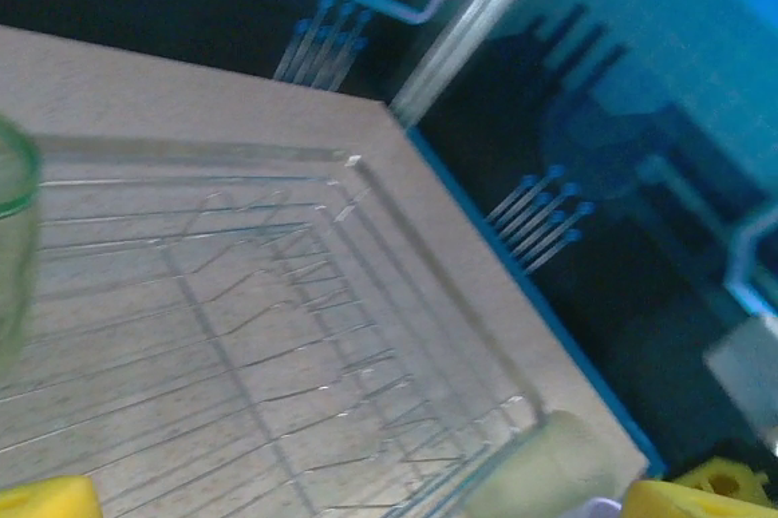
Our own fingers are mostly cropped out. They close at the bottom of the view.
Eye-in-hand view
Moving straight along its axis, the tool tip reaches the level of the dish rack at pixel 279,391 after 11.4 in.
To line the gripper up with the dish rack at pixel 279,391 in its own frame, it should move 2.6 in left and 7.1 in down.
